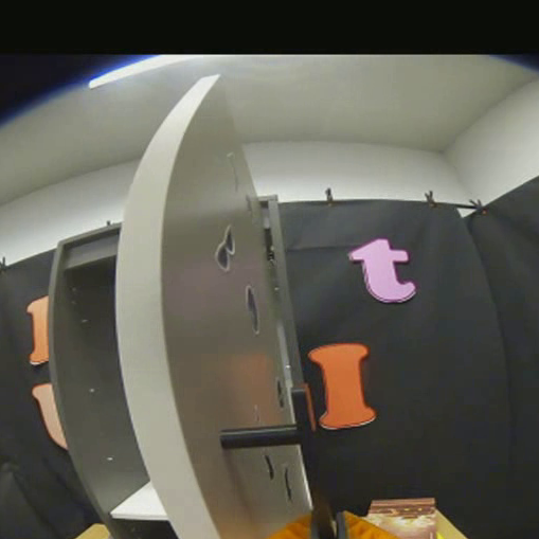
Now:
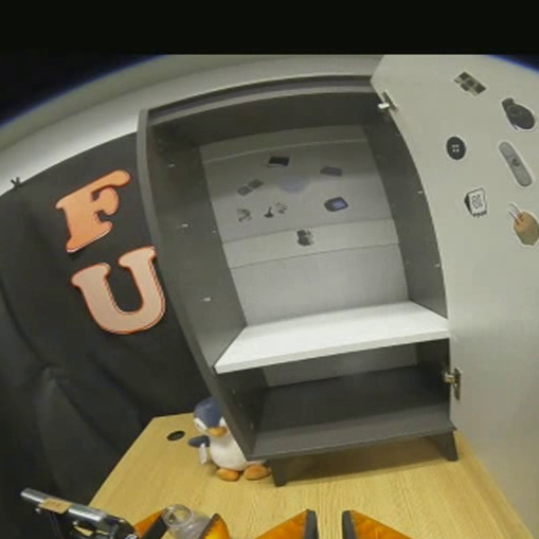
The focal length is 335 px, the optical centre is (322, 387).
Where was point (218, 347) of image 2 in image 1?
[117, 495]
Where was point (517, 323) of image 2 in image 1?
hidden
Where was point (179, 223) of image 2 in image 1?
[83, 384]
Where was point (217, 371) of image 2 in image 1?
[111, 515]
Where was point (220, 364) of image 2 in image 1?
[115, 511]
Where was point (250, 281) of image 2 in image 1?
hidden
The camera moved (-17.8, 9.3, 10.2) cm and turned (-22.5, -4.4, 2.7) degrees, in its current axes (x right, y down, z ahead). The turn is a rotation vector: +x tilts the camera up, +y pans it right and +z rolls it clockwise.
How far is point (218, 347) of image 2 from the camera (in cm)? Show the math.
Match in image 1: (117, 495)
Lens distortion: too large to triangulate
Depth ≈ 52.0 cm
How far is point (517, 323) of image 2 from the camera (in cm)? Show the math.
Match in image 1: hidden, so can't triangulate
Depth ≈ 27.5 cm
